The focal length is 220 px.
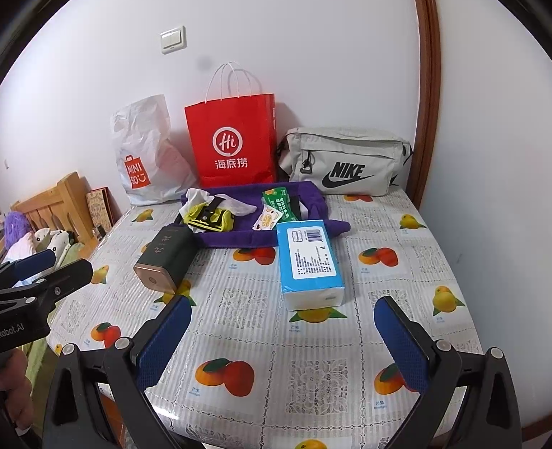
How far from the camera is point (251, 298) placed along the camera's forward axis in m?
0.350

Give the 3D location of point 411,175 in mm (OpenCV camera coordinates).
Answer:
(492, -184, 687)

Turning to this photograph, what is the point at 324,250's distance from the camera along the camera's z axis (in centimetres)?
34.8

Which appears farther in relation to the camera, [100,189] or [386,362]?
[100,189]

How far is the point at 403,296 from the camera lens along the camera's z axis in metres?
0.320

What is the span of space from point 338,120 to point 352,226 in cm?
35.8

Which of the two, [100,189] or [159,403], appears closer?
[159,403]

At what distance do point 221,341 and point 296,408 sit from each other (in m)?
0.146

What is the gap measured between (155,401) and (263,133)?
60.6cm

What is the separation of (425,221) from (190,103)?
0.900 metres

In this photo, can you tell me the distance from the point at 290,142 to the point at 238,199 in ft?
0.699

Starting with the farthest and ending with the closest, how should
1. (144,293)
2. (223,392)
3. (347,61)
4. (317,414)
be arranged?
(347,61) > (144,293) > (223,392) > (317,414)

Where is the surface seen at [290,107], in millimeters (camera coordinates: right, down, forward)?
(42, -361, 610)

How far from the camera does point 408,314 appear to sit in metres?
0.290

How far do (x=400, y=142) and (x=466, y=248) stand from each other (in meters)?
0.356

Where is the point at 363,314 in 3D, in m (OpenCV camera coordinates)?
(0.136, 0.139, 0.306)

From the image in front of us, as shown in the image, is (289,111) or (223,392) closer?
(223,392)

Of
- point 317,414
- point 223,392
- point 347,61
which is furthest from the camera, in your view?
point 347,61

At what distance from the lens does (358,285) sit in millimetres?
354

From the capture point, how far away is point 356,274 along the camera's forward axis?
0.372 meters

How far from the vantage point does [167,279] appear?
336 mm

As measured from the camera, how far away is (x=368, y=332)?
0.278 metres

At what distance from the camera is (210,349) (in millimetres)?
276
